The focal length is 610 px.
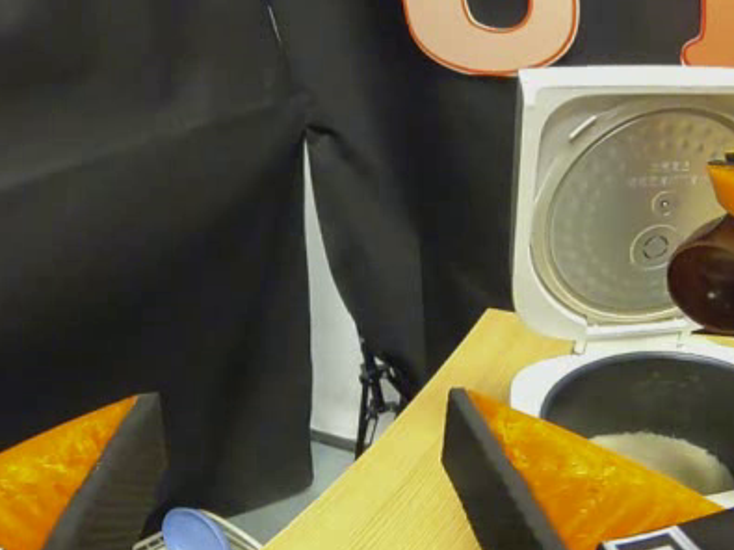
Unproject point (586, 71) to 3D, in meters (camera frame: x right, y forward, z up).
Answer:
(0.156, 0.368, 0.151)

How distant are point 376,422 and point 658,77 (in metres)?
1.222

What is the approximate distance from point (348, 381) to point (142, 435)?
1338 mm

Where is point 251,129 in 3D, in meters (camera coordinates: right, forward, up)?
(-0.192, 0.950, 0.275)

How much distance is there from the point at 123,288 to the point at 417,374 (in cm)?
77.2

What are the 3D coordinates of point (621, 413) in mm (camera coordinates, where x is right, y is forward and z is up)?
(228, 490, -149)

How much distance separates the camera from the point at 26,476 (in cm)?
10.1

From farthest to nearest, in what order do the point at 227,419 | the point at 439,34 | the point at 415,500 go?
the point at 227,419 > the point at 439,34 > the point at 415,500

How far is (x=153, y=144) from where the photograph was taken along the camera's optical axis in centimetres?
75.0

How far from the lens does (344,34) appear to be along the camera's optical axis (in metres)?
0.977

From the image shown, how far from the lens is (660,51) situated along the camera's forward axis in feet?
2.176

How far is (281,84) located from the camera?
1.030 metres

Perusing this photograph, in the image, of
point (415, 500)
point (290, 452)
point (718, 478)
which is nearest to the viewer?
point (718, 478)

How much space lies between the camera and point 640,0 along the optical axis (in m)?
0.644

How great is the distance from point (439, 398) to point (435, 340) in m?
0.586

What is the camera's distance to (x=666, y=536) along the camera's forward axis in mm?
81

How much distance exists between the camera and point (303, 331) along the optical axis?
130.0 cm

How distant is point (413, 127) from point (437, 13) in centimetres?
24.4

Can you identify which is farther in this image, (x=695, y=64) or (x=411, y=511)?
(x=695, y=64)

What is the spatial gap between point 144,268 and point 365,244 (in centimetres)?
52.1

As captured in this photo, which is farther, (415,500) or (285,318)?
(285,318)

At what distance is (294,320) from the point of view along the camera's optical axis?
1.241 metres

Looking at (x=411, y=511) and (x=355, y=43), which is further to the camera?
(x=355, y=43)
